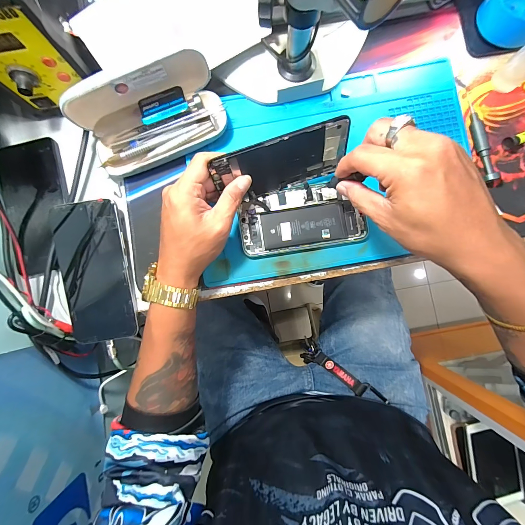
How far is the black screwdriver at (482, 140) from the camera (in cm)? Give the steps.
Edge pixels: (469, 104), (495, 186)
True size across the view ≈ 10.1 cm
Apparent size = √((495 - 469)² + (186 - 104)²) = 86 px
Focal length ≈ 270 px
Depth = focal length · true size / apparent size = 270 · 10.1 / 86 = 31.7 cm
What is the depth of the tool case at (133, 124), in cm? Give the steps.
Edge pixels: (61, 114), (204, 57)
True size across the view ≈ 17.5 cm
Apparent size = √((204 - 61)² + (114 - 57)²) = 154 px
Depth = focal length · true size / apparent size = 270 · 17.5 / 154 = 30.7 cm
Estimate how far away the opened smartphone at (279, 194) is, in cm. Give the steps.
Edge pixels: (208, 168), (348, 142)
True size across the view ≈ 15.3 cm
Apparent size = √((348 - 208)² + (168 - 142)²) = 142 px
Depth = focal length · true size / apparent size = 270 · 15.3 / 142 = 29.1 cm
